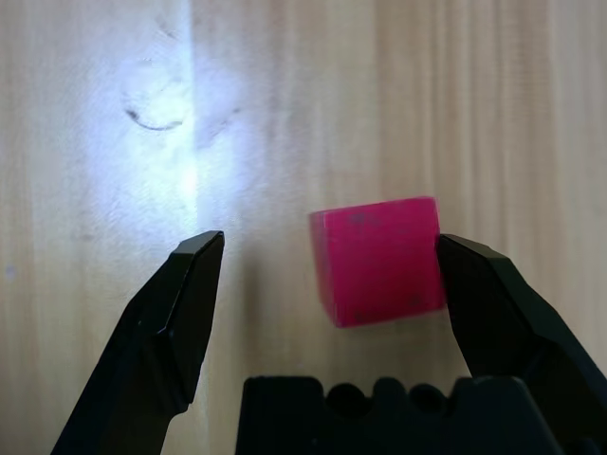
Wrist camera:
The spot at (335,77) — depth? A rough figure will do.
That's 167 mm.

Which is at a greater distance from the camera, the red block near (379,257) or the spot at (535,44)?
Probably the spot at (535,44).

Determine whether the spot at (467,314) or the spot at (556,127) is closer to the camera.
The spot at (467,314).

Depth reading at the spot at (168,33)? A rough figure will do.
161 mm.

What's the camera's distance to the spot at (73,147)? A rough figure will do.
Estimated at 156 mm.

What distance is the spot at (501,391) from the camera at? A rough figure will do.
The camera is 62 mm from the spot at (501,391).

